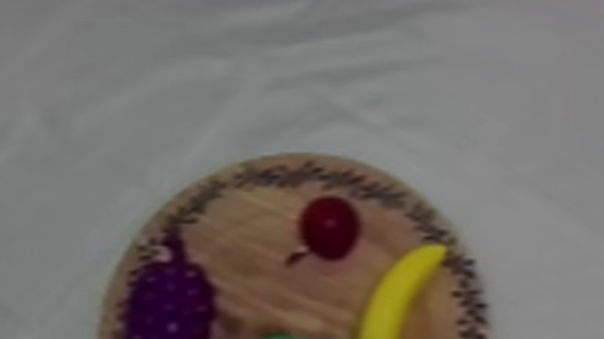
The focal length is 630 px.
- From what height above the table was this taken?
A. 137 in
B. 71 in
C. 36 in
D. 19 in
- D
